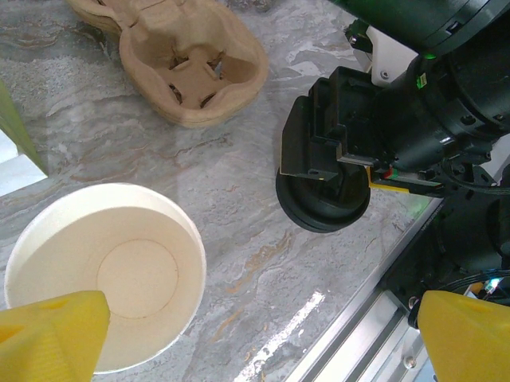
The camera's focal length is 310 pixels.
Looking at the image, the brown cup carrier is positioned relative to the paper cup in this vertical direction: up.
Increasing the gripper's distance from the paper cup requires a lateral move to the right.
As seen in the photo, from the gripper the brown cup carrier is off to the left.
